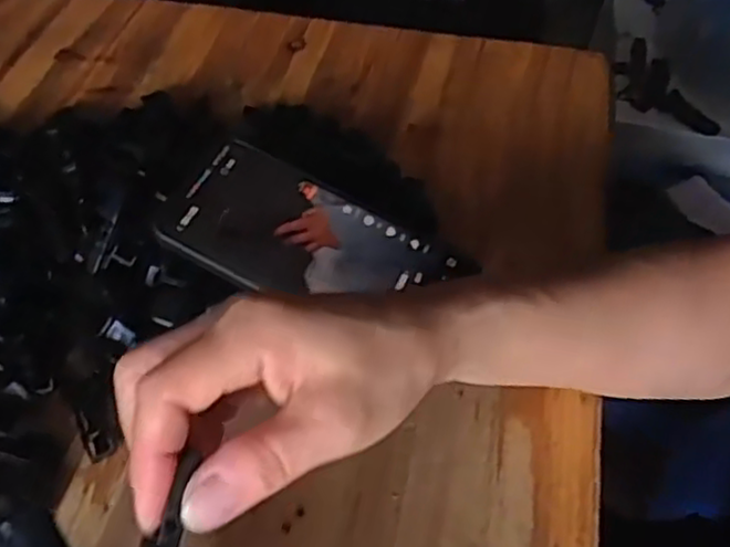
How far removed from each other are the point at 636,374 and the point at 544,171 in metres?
0.17

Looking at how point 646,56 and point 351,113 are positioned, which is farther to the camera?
point 646,56

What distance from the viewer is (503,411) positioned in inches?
14.79

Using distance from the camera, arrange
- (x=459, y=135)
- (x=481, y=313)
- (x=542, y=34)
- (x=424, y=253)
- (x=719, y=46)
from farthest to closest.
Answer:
1. (x=542, y=34)
2. (x=719, y=46)
3. (x=459, y=135)
4. (x=424, y=253)
5. (x=481, y=313)

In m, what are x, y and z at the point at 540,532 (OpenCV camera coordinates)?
(0.074, 0.110, 0.340)

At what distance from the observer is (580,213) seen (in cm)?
45.2

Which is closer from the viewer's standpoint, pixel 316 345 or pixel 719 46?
pixel 316 345

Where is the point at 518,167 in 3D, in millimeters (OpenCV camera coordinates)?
(95, -67, 482)

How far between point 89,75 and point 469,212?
0.31 metres

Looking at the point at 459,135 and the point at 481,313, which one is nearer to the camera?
the point at 481,313

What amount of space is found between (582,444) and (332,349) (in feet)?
0.55

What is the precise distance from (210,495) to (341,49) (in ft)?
1.32

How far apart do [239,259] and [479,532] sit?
17.2cm

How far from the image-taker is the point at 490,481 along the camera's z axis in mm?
354

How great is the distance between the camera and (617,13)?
3.346 feet

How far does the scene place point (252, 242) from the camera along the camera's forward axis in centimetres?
39.3

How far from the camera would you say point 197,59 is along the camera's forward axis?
21.88 inches

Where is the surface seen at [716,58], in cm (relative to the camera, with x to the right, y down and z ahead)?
(39.8, -24.8, 88.8)

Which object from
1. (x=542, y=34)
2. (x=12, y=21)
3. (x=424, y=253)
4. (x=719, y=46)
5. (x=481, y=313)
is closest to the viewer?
(x=481, y=313)

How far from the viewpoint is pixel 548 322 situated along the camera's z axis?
0.999ft

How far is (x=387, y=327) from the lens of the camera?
0.861 feet

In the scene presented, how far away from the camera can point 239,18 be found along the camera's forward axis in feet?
1.94

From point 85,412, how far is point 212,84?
27.3cm
